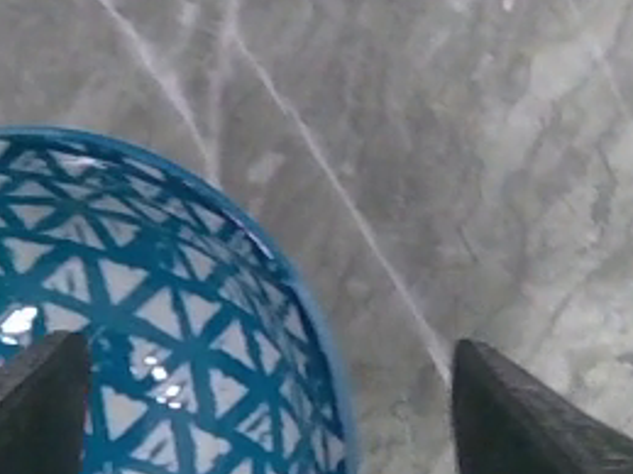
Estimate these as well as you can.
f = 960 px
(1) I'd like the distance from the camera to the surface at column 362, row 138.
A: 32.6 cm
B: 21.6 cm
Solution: B
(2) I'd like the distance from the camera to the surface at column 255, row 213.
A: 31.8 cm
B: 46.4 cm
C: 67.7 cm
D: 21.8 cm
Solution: D
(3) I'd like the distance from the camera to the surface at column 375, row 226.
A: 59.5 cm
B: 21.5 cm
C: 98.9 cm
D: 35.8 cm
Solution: B
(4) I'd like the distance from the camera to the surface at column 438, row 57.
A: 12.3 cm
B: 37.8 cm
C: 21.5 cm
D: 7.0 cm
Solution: C
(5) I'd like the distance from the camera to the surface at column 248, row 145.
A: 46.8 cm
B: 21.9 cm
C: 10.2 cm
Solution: B
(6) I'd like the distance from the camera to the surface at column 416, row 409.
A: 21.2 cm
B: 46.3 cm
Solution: A
